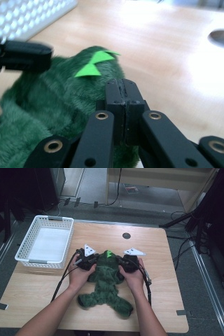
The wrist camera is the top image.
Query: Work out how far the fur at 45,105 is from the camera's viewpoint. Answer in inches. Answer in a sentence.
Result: From where the picture was taken, the fur at 45,105 is about 5.0in away.
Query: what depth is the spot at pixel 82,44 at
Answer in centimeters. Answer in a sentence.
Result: The camera sees the spot at pixel 82,44 at a depth of 26.9cm.
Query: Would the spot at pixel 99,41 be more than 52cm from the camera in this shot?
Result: no
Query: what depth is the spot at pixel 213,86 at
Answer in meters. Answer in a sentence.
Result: The distance between the lens and the spot at pixel 213,86 is 0.186m.
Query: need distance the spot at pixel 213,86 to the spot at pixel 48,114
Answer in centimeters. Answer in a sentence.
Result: The vector from the spot at pixel 213,86 to the spot at pixel 48,114 has a length of 18.6cm.
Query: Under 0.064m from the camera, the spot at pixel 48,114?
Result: no
